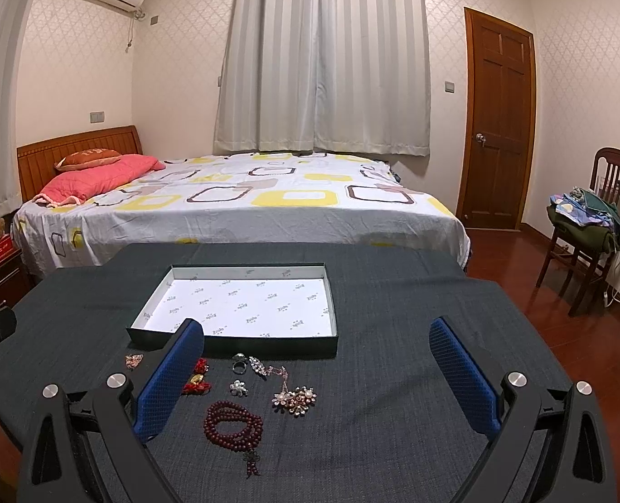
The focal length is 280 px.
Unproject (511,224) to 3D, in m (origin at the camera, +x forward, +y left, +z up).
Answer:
(2.202, -1.987, 0.255)

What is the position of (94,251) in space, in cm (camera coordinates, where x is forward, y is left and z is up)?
(81.8, 81.3, -0.7)

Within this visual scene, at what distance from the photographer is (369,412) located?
0.28 m

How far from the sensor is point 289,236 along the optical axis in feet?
2.52

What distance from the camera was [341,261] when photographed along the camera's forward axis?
0.65 m

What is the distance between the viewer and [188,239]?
787 mm

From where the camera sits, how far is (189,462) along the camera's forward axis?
0.693ft

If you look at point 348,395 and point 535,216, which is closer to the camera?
point 348,395

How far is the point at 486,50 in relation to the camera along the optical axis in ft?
5.00

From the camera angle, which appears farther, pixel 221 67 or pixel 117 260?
pixel 221 67

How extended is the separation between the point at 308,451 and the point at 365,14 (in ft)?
7.80

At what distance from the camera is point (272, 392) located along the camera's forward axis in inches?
12.35

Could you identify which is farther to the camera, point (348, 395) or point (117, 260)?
point (117, 260)

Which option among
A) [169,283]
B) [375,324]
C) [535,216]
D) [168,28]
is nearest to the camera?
[375,324]

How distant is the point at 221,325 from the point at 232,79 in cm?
199.9

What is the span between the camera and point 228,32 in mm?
1631

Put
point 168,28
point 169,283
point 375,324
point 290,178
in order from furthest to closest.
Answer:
1. point 168,28
2. point 290,178
3. point 169,283
4. point 375,324

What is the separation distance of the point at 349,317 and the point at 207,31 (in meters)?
2.41

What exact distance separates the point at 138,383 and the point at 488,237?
2.56 meters

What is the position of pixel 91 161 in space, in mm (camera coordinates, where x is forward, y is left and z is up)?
(1160, 1257, 499)

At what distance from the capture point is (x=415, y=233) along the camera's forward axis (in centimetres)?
74.8

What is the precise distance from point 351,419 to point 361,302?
0.24 m

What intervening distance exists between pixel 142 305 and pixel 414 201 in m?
0.83
